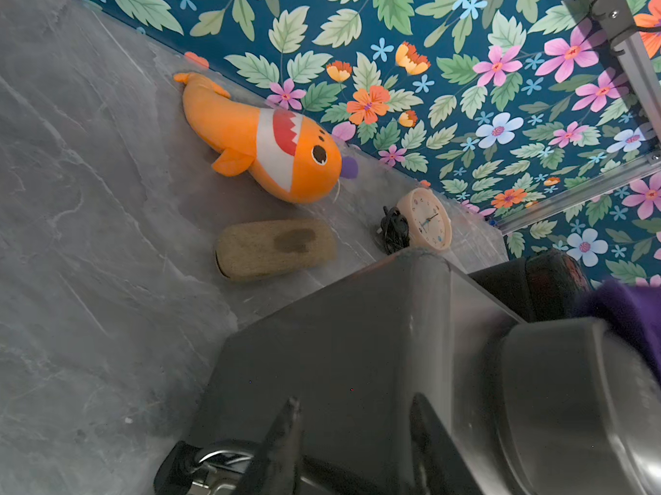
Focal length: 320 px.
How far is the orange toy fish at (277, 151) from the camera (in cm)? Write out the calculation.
Actual size ≈ 19.3 cm
Edge pixels: (185, 112), (339, 177)
Size in the image = √((339 - 185)² + (177 - 112)²) = 167 px
Distance from the camera = focal length · actual size / size in the image = 320 · 19.3 / 167 = 37.0 cm
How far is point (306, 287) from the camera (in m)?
0.432
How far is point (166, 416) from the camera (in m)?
0.287
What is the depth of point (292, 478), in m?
0.078
